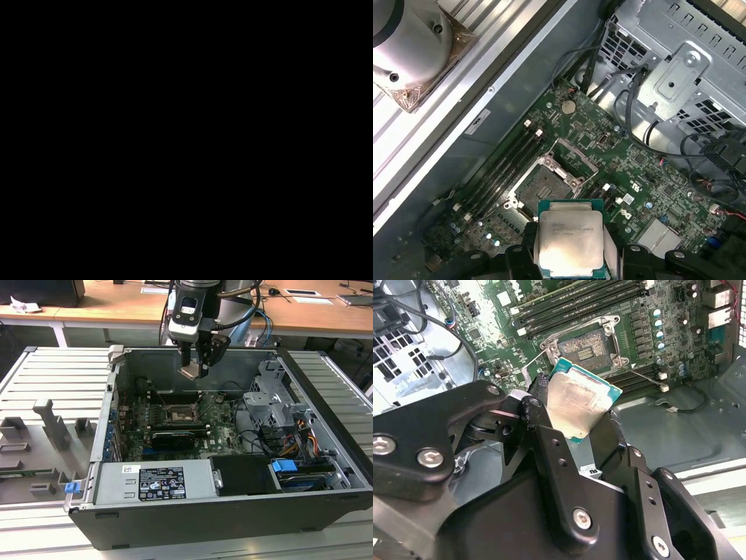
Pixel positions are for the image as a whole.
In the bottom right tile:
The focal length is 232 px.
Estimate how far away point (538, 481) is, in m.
0.075
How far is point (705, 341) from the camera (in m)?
0.288
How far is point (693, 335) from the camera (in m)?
0.283
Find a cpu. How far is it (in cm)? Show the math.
Position in the image: (578, 399)
Opposite edges: (547, 387), (601, 417)
Apparent size = √((601 - 547)² + (417 - 387)²) = 62 px
Real size ≈ 4.0 cm
Distance from the camera = focal length · real size / apparent size = 232 · 4.0 / 62 = 15.0 cm
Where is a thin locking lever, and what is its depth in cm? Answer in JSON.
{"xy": [531, 360], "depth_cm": 30.6}
